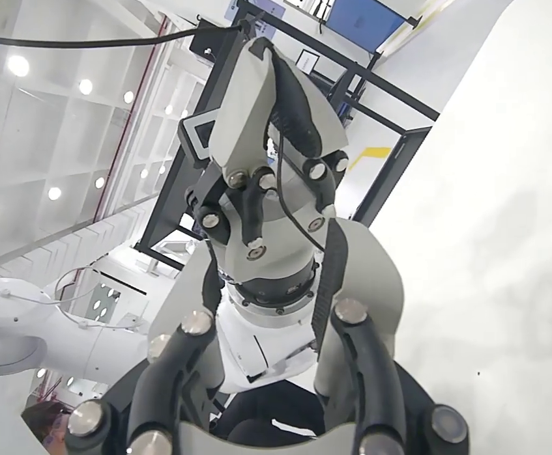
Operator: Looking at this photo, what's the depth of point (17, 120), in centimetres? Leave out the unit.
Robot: 288.7
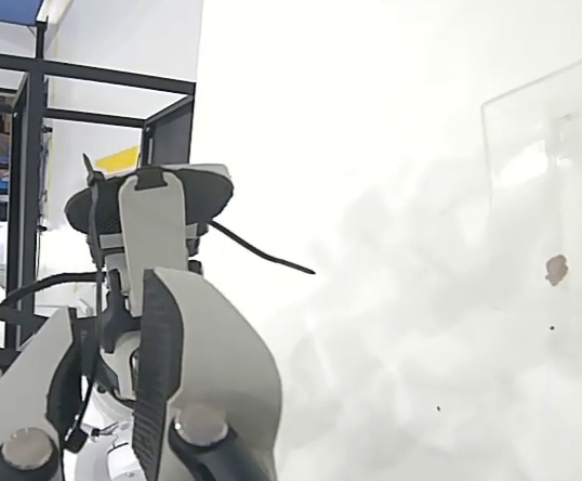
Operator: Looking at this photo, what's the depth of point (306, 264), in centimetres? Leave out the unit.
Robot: 44.0
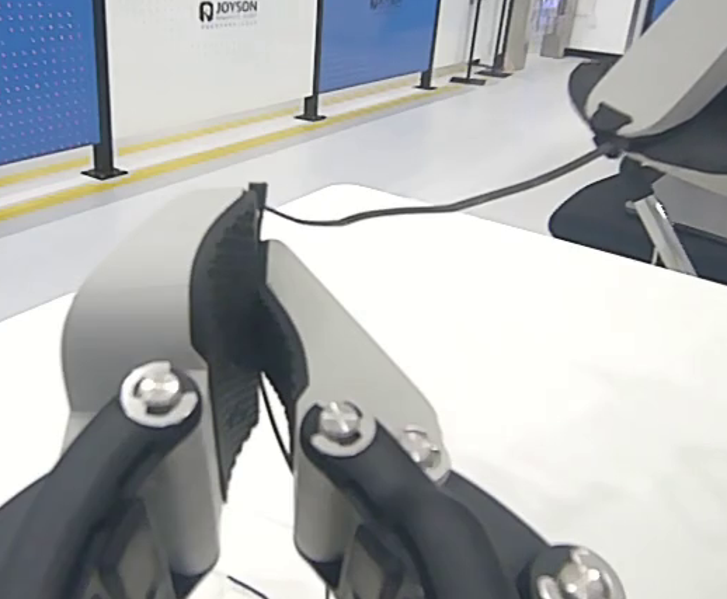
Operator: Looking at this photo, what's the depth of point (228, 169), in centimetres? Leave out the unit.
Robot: 272.1
